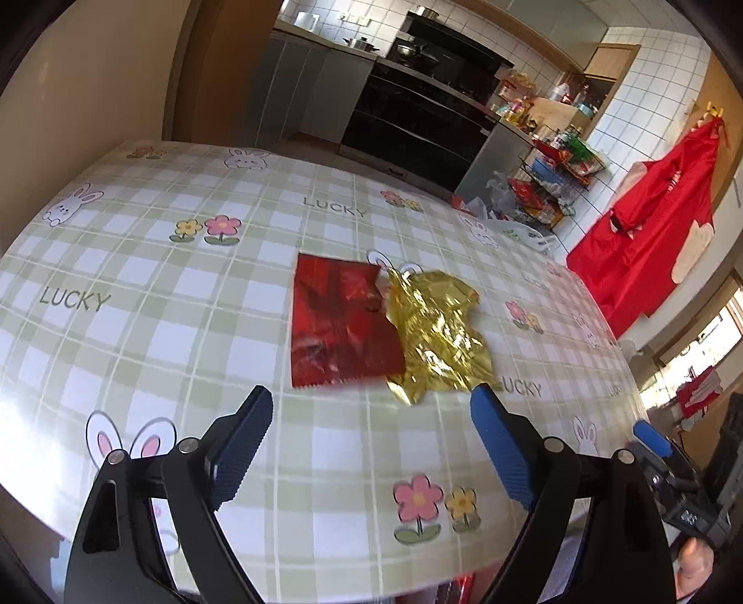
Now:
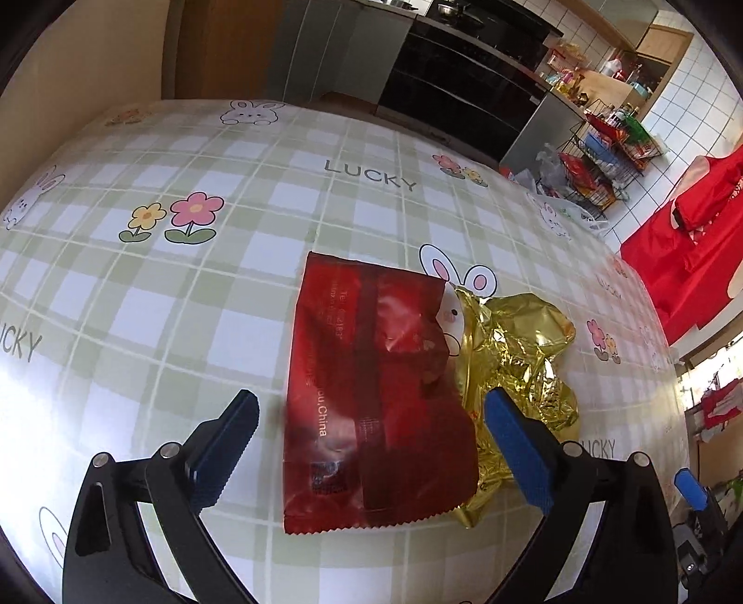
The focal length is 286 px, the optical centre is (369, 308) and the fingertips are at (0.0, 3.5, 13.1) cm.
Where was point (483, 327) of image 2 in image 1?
[406, 290]
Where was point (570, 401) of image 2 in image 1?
[479, 340]
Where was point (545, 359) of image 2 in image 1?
[454, 311]
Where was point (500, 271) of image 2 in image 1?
[426, 267]
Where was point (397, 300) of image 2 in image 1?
[352, 274]
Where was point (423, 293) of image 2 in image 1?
[367, 271]
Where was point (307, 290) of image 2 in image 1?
[300, 270]
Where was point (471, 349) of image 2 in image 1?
[399, 303]
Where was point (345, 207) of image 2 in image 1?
[318, 228]
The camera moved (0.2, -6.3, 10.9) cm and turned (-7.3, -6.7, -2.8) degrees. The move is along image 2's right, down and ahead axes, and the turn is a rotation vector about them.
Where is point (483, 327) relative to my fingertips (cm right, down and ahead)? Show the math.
In image 1: (406, 290)
Lens distortion: small
Corrected for the turn = (406, 290) rotated by (7.3, 6.7, 2.8) degrees = (443, 255)
Shift in y = 255 − 327 = -72 px
Pixels from centre = 255 − 308 = -53 px
Depth = (focal length × move down − pixels from centre × move ahead) ÷ shift = (286 × (-6.3) − (-53) × 10.9) ÷ (-72) = (-1801.8 − (-577.7)) ÷ (-72) = -1224.1 ÷ (-72) = 17.0 cm
Right of the camera ≈ 7.1 cm
Down from the camera ≈ 1.2 cm
Offset = (right, down, depth) − fingertips = (7.1, 1.2, 17.0) − (0.0, 3.5, 13.1) = (7.1, -2.3, 3.9) cm
Is that point where the fingertips would close? no
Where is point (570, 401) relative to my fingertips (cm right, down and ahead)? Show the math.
In image 1: (479, 340)
Lens distortion: too large to triangulate
Depth ≈ 16.0 cm
Right of the camera ≈ 14.4 cm
Down from the camera ≈ 6.7 cm
Offset = (right, down, depth) − fingertips = (14.4, 6.7, 16.0) − (0.0, 3.5, 13.1) = (14.4, 3.2, 2.9) cm
Is that point where the fingertips would close? no
